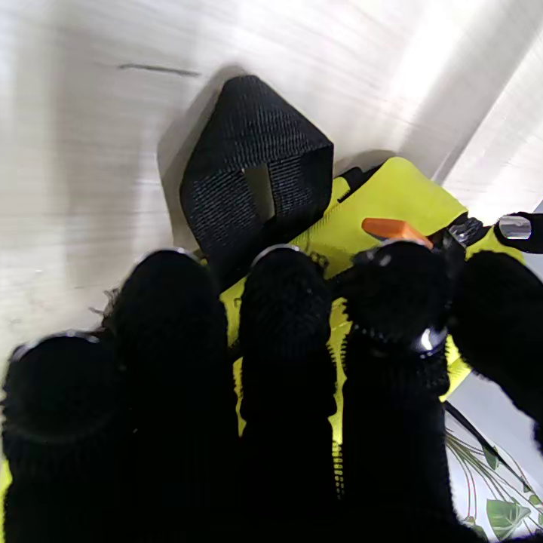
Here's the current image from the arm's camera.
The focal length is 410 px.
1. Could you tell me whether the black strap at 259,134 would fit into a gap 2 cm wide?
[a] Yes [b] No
b
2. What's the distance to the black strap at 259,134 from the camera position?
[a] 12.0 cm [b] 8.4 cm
a
